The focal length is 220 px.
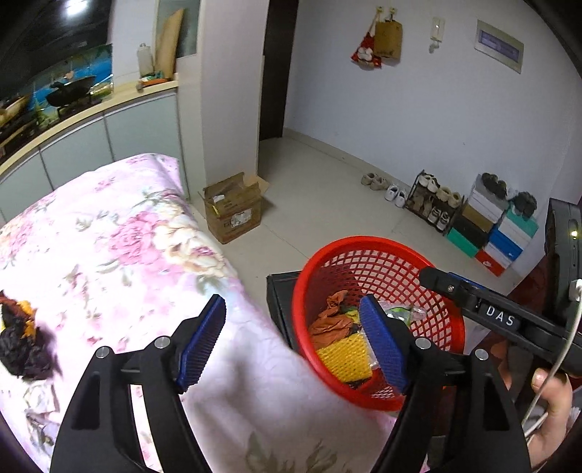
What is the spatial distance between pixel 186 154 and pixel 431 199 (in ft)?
5.35

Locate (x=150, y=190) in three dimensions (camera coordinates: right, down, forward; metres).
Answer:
(-0.203, -0.074, 0.273)

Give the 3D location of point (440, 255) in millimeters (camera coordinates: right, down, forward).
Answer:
(993, 89, 1250)

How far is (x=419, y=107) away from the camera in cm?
126.5

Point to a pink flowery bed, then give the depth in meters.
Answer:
(109, 255), 0.181 meters

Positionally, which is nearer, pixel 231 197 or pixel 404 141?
pixel 231 197

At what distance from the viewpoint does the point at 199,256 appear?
8.17 inches

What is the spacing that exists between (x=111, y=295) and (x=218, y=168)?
974 mm

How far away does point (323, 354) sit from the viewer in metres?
0.27

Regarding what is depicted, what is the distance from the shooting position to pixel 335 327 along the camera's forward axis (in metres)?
0.29

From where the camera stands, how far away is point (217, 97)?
0.76 meters

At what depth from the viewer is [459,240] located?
128.7cm

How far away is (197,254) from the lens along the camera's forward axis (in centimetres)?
21.0

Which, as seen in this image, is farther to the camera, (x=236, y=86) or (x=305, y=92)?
(x=305, y=92)

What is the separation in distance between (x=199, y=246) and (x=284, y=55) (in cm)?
228.8

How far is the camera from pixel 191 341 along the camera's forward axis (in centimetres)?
7.4

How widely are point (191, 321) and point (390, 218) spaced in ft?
5.13

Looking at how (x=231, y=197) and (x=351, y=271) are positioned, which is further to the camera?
(x=231, y=197)
